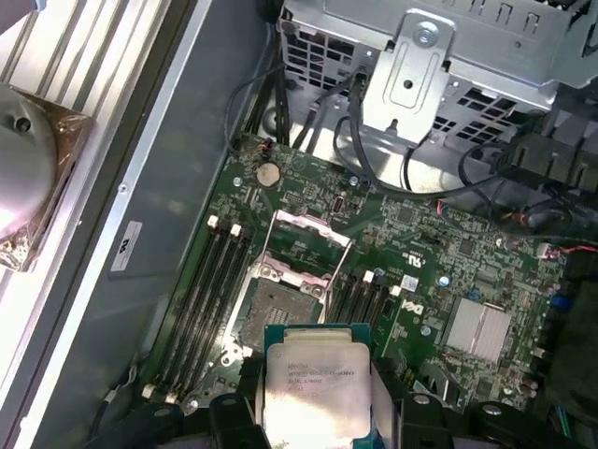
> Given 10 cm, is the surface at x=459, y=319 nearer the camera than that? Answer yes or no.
No.
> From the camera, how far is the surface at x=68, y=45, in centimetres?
36.2 cm.
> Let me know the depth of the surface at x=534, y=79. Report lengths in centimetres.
24.3 cm.
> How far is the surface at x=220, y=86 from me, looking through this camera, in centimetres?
25.7 cm.
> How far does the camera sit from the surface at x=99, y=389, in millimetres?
251 mm.
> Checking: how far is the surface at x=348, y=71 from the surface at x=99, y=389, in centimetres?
29.5 cm.
